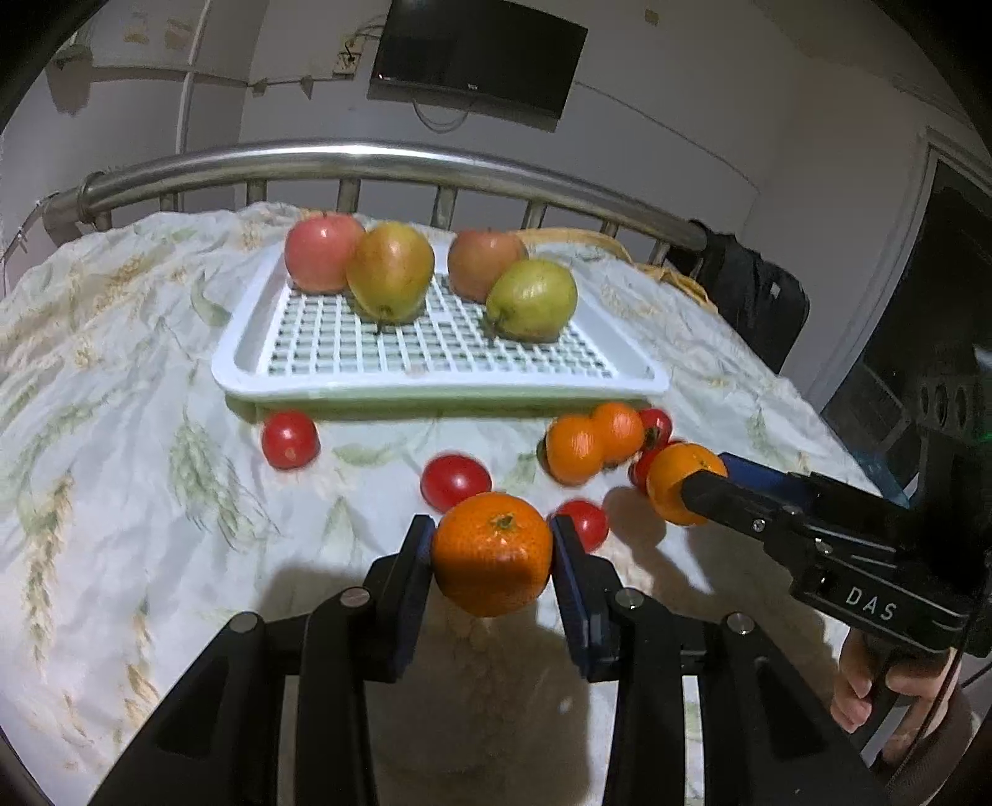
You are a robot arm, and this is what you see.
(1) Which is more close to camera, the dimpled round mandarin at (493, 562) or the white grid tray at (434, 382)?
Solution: dimpled round mandarin
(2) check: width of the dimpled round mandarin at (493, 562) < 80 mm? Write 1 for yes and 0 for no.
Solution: 1
